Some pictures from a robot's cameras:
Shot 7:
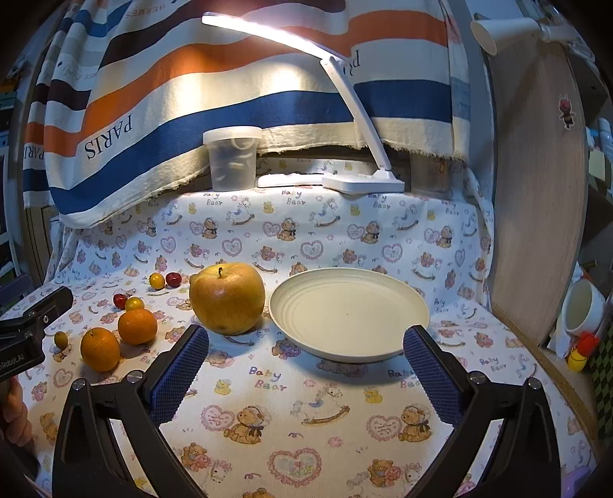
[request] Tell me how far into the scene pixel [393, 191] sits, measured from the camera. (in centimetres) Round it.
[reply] 36 cm
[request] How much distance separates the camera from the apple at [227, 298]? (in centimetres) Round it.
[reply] 22 cm
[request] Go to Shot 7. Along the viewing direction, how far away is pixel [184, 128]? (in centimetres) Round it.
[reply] 30 cm
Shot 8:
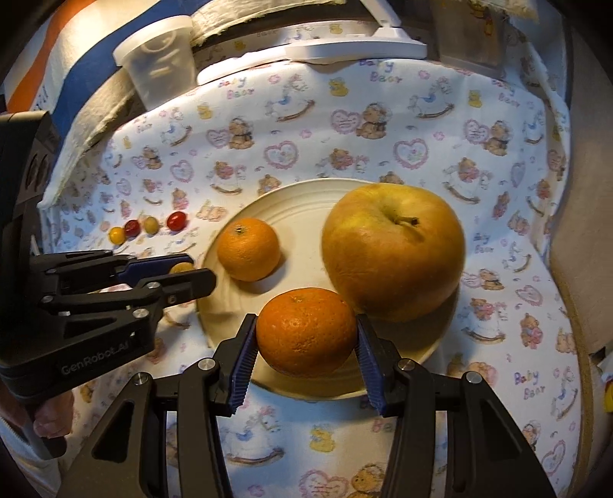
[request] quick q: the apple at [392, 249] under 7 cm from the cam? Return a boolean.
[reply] false
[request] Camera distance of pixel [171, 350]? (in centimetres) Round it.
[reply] 16 cm
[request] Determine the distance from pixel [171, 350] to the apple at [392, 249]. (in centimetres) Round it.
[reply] 18 cm
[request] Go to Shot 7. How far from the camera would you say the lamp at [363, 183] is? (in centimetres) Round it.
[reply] 33 cm
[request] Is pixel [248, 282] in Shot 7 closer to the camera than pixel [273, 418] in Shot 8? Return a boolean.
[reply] false
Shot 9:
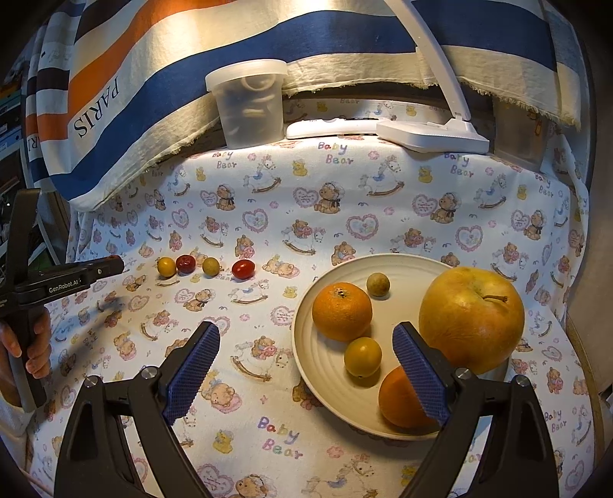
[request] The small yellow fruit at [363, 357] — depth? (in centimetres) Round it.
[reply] 15 cm
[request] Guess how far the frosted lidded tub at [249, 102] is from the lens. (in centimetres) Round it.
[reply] 22 cm
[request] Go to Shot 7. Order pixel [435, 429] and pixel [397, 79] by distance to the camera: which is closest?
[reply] pixel [435, 429]
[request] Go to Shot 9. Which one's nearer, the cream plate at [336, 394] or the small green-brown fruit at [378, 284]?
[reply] the cream plate
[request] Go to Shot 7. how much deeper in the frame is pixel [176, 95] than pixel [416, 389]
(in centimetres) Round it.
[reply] 9 cm
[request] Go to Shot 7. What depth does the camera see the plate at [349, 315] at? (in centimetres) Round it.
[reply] 28 cm
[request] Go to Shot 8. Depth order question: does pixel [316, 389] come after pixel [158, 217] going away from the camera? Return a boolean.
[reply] false
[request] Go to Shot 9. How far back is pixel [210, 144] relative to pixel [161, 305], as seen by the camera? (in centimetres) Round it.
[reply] 5 cm
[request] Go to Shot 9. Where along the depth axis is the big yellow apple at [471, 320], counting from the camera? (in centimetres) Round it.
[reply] 11 cm
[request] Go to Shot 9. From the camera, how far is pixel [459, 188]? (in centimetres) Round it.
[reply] 20 cm
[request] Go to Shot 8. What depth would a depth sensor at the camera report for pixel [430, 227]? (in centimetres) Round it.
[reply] 10 cm
